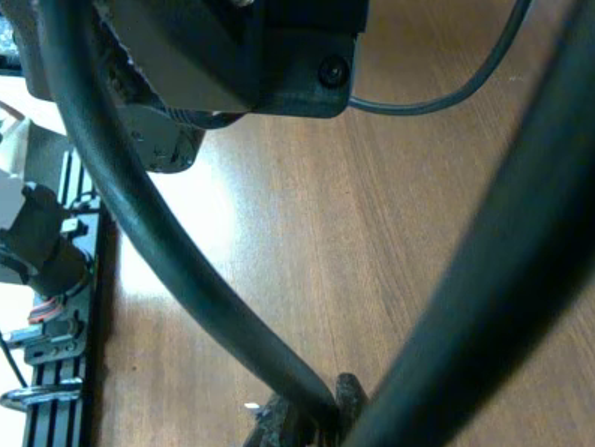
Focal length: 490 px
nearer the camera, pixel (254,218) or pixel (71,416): Pixel (71,416).
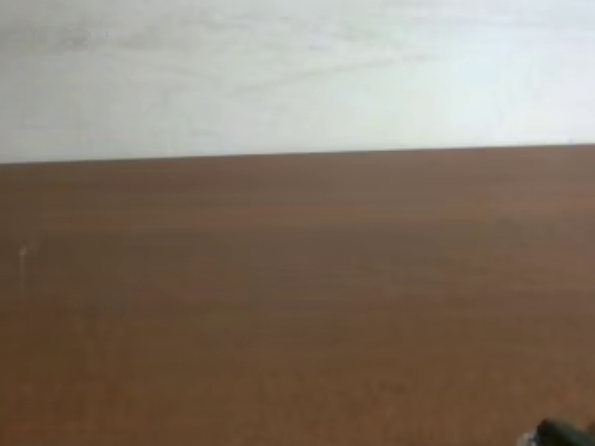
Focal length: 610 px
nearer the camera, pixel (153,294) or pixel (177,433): Pixel (177,433).
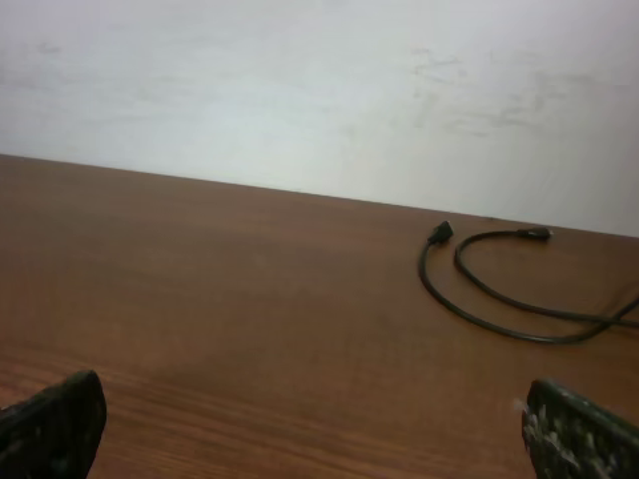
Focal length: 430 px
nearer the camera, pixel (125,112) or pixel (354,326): Pixel (354,326).
